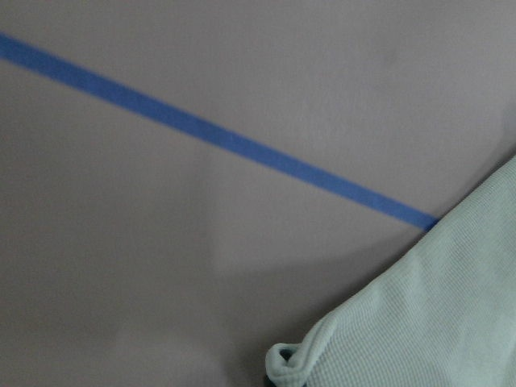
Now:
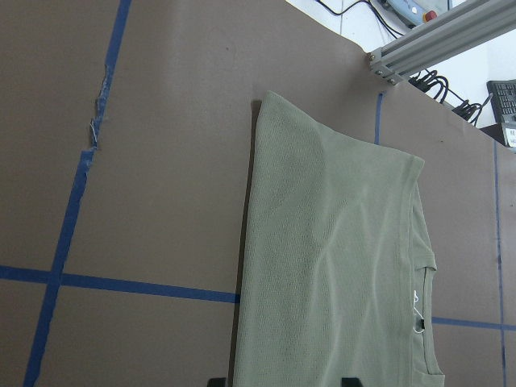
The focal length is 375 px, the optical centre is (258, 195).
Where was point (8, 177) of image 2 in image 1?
out of view
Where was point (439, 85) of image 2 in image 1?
out of view
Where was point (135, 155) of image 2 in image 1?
out of view
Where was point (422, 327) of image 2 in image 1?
out of view
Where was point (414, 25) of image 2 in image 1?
out of view
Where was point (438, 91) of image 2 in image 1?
out of view
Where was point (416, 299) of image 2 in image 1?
out of view
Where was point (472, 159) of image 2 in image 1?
out of view
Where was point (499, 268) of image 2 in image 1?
out of view
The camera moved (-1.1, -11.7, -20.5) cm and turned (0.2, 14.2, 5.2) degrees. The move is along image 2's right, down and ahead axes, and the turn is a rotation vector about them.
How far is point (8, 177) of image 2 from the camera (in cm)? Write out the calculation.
Match in image 1: out of view, so can't triangulate
Depth by eye ~ 30.1 cm
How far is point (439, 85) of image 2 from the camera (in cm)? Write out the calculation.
Match in image 1: out of view, so can't triangulate
Depth by eye ~ 84.3 cm
